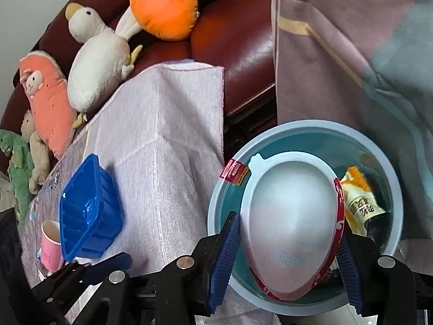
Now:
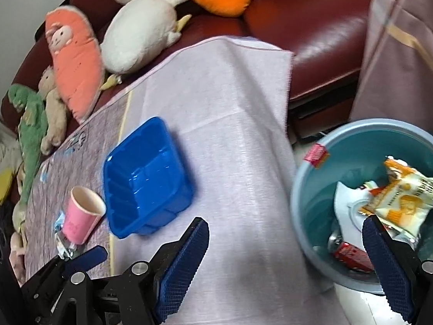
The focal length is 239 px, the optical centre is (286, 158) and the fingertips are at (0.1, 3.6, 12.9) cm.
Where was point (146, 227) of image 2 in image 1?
[87, 252]
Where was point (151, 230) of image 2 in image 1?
[97, 253]
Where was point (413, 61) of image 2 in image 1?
[314, 50]
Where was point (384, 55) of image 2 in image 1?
[282, 53]
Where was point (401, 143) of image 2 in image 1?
[329, 144]
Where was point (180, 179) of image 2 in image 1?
[99, 208]
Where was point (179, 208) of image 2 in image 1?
[112, 234]
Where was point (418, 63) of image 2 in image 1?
[319, 50]
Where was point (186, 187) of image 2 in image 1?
[115, 214]
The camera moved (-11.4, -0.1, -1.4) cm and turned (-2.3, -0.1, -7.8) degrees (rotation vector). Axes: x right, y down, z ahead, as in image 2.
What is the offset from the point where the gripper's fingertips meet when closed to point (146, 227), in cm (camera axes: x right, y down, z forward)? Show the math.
Match in image 1: (87, 252)
Lens distortion: too large to triangulate
Depth ~ 23.8 cm
Right of the camera ~ -16.5 cm
Down from the camera ~ 8.2 cm
From the fingertips = (right, down, depth) - fingertips = (-16.5, 8.2, 23.8) - (0.1, 3.6, 12.9) = (-16.6, 4.6, 10.9) cm
Would the fingertips close on that exact spot? no
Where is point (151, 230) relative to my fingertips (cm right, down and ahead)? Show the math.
Match in image 1: (97, 253)
Lens distortion: too large to triangulate
Depth ~ 25.2 cm
Right of the camera ~ -16.7 cm
Down from the camera ~ 8.9 cm
From the fingertips = (right, down, depth) - fingertips = (-16.7, 8.9, 25.2) - (0.1, 3.6, 12.9) = (-16.8, 5.3, 12.3) cm
Would the fingertips close on that exact spot? no
